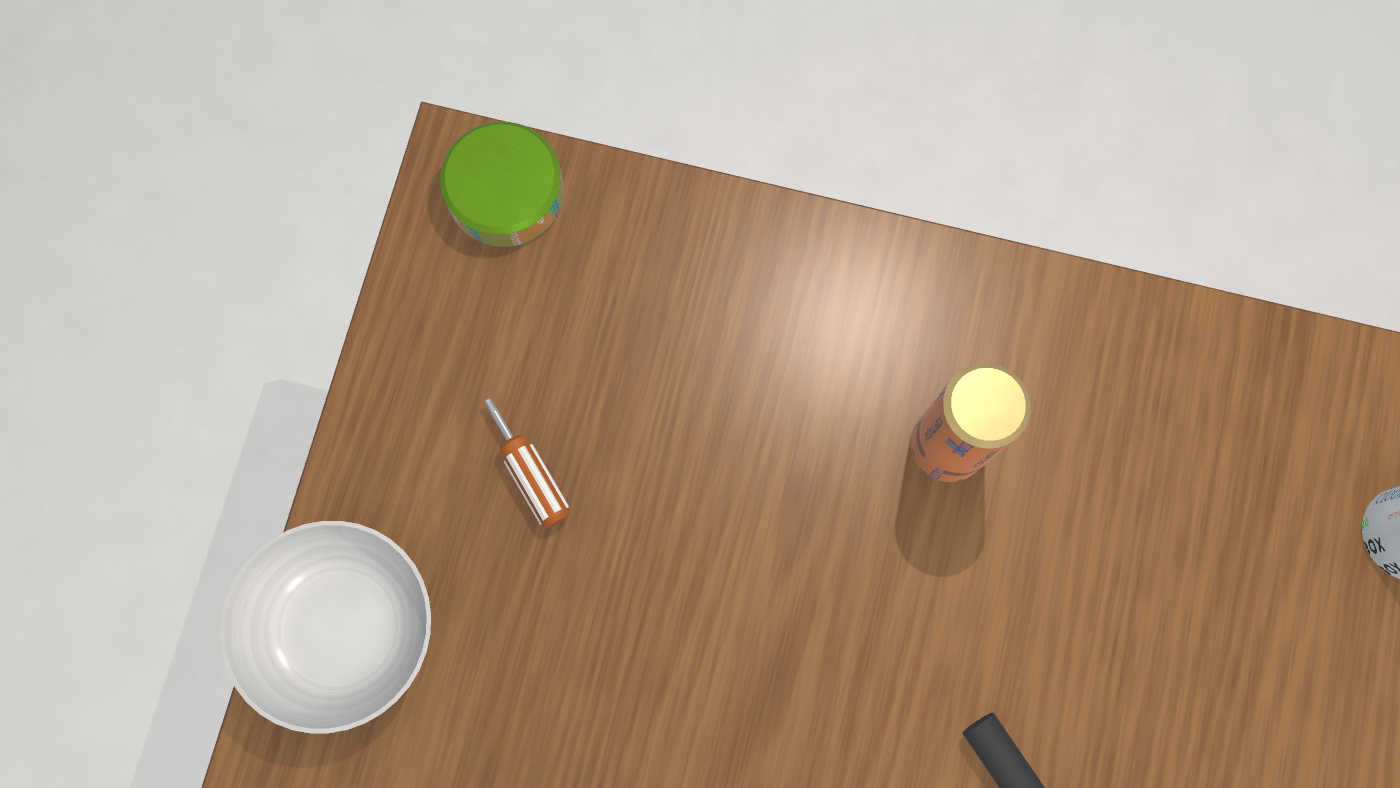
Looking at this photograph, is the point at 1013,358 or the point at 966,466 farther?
the point at 1013,358

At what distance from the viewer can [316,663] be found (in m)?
0.900

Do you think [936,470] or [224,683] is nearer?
[936,470]

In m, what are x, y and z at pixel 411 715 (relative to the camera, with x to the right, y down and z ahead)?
(-0.193, 0.215, 0.897)

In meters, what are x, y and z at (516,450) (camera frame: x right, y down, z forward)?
(-0.125, 0.038, 0.916)

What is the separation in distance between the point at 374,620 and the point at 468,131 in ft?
1.141

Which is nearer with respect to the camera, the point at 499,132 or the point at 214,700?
the point at 499,132

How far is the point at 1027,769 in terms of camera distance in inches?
34.24

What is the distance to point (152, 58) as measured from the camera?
67.04 inches

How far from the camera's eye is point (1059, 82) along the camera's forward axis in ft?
5.586

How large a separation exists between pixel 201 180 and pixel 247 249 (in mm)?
110

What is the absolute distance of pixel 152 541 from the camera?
156.6cm

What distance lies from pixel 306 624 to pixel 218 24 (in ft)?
3.543

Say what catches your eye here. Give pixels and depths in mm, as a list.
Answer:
- bowl (325, 627): 906 mm

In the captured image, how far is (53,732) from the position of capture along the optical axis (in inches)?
59.71

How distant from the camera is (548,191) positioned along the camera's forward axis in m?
0.944

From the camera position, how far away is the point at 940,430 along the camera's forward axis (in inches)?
32.85

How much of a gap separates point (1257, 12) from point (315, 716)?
1.465 meters
